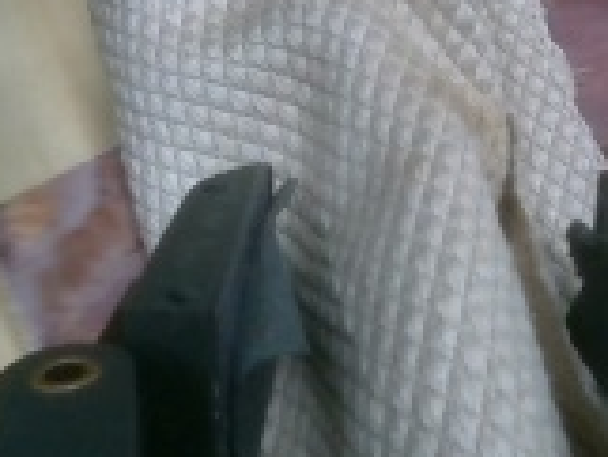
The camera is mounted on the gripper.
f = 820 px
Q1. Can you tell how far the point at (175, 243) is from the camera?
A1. Estimated at 7.6 cm.

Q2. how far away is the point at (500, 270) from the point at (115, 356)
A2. roughly 3.8 cm

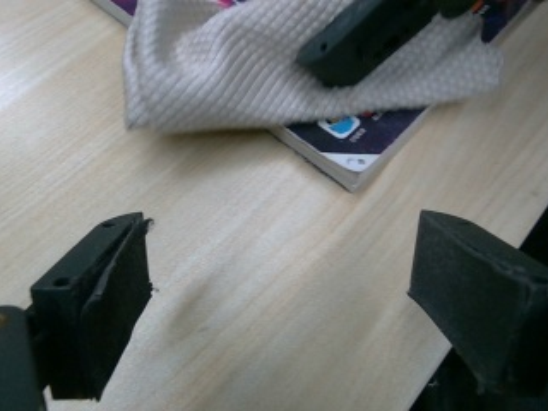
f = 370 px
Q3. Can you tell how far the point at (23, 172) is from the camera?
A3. Estimated at 14.0 cm.

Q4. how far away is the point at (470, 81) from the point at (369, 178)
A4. roughly 5.7 cm

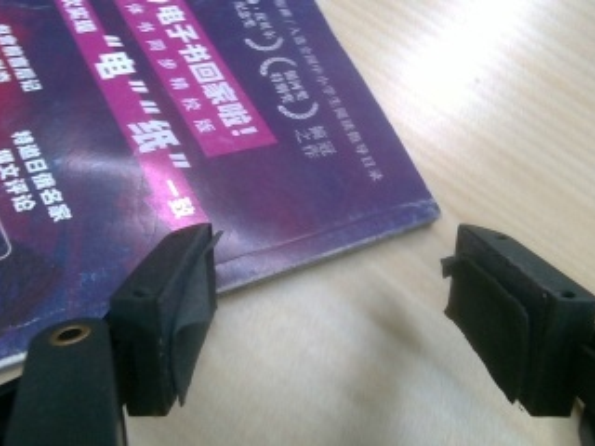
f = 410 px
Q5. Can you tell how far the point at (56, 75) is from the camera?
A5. Estimated at 12.6 cm.

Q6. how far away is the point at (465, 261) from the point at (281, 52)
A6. roughly 10.4 cm

